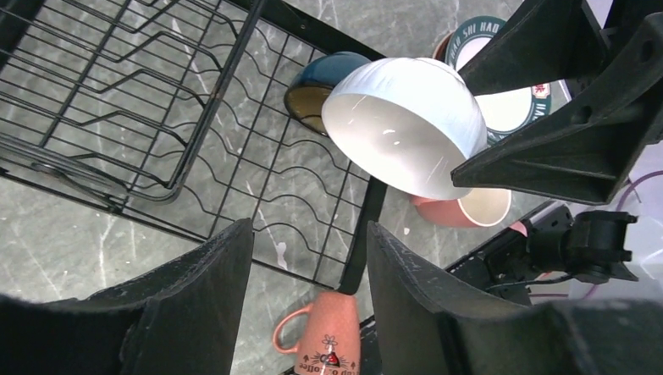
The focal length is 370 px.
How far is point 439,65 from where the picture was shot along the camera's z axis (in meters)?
0.229

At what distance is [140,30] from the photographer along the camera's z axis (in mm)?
412

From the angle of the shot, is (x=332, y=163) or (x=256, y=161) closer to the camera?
(x=256, y=161)

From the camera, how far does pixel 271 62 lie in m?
0.466

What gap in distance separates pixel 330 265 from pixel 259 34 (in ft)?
1.011

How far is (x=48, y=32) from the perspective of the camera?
37.8cm

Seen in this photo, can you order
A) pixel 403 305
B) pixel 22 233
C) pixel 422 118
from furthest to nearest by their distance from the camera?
pixel 22 233 → pixel 422 118 → pixel 403 305

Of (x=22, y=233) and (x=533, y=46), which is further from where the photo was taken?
(x=22, y=233)

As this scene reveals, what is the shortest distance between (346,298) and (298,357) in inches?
3.15

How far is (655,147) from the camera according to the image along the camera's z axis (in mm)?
636

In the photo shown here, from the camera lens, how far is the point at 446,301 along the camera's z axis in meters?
0.070

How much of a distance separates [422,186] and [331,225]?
0.656 ft

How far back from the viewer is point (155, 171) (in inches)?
15.60

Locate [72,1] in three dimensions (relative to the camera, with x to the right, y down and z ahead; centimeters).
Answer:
(-28.3, -20.4, 38.9)

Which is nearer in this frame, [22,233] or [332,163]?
[22,233]

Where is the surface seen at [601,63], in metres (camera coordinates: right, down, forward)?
(0.145, -0.066, 0.197)

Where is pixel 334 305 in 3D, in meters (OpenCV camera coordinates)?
(0.003, 0.128, 0.400)

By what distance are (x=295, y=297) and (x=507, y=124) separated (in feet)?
1.293

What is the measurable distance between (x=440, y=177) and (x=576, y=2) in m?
0.128

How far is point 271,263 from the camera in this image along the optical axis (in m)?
0.429

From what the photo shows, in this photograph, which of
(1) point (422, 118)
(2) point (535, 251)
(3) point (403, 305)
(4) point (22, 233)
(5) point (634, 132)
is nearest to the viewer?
(3) point (403, 305)

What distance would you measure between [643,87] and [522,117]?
46.0cm

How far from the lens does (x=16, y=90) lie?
0.360m
